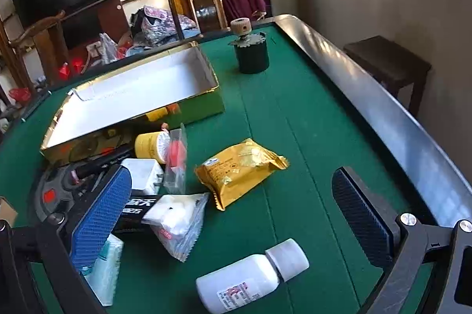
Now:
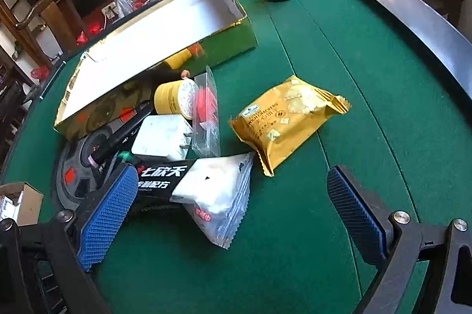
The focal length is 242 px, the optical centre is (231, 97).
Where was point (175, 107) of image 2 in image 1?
[154, 153]
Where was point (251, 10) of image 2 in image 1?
[224, 79]
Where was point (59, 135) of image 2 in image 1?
[43, 158]
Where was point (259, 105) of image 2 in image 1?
[219, 158]
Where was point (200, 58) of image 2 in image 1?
[175, 116]
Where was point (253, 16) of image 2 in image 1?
[224, 84]
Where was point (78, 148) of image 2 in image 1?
[59, 174]
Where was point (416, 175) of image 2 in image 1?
[341, 218]
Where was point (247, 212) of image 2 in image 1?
[200, 236]
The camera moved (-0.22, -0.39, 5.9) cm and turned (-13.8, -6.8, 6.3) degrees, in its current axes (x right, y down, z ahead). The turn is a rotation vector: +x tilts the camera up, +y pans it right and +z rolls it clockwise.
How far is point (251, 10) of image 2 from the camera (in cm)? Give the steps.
Same point in image 1: (224, 79)
Lens distortion: small
Without the rotation = (224, 79) rotated by (13.8, 6.8, -6.3) degrees = (248, 17)
Shift in y = 17 - 10 = 7 px, too small to triangulate
Estimated depth ≈ 35.5 cm
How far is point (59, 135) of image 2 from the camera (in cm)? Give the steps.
Same point in image 1: (43, 158)
Lens distortion: too large to triangulate
Estimated depth ≈ 35.2 cm
